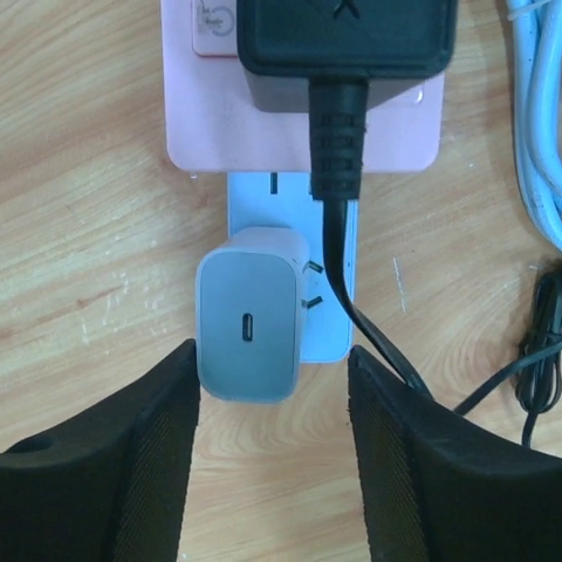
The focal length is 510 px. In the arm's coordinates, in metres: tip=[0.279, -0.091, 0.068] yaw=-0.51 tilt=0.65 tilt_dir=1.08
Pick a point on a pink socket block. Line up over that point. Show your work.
Pink socket block: at (226, 137)
Going straight down, the gripper lands at: (272, 348)
Error right in the picture ~ -0.010 m
Error up in the picture ~ 0.057 m
Picture right, in the arm's axes = (cos(yaw), sin(yaw)) = (cos(-0.51), sin(-0.51)) = (0.873, -0.488)
Picture up, in the arm's axes = (-sin(yaw), cos(yaw)) = (0.488, 0.873)
Move = error right * picture right + error up * picture up = -0.010 * (0.873, -0.488) + 0.057 * (0.488, 0.873) = (0.019, 0.055) m
Goal = tip + move = (0.279, -0.091) + (0.019, 0.055) = (0.298, -0.036) m
Distance to move = sqrt(0.019**2 + 0.055**2) = 0.058 m
Lined up to begin with (within 0.02 m)? 0.058 >= 0.02, so no
